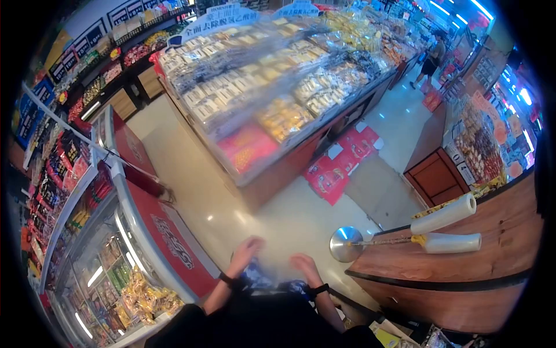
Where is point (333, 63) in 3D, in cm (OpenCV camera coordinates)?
(39.6, -79.5, 105.9)

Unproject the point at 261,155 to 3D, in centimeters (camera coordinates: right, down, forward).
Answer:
(-8.2, -8.9, 86.1)

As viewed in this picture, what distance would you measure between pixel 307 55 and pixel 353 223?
1.557 metres

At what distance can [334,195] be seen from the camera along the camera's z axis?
1684 mm

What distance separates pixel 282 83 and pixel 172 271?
1.083 m

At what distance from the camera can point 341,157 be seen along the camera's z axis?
1.801 m

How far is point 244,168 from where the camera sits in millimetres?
849

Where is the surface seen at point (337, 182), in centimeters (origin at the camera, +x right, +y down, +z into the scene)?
(58.8, 7.8, 170.4)

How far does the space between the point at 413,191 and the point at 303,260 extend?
1.863m

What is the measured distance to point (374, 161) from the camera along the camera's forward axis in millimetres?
1753

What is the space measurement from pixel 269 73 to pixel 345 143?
1356 millimetres

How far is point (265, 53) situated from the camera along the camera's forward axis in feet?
2.801

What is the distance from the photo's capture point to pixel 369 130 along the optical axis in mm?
1999

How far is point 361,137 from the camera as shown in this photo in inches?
76.68

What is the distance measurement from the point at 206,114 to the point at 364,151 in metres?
1.699

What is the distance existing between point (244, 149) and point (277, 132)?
0.187 m

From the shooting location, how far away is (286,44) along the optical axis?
0.919 metres

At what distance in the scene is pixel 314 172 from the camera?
172.2 cm
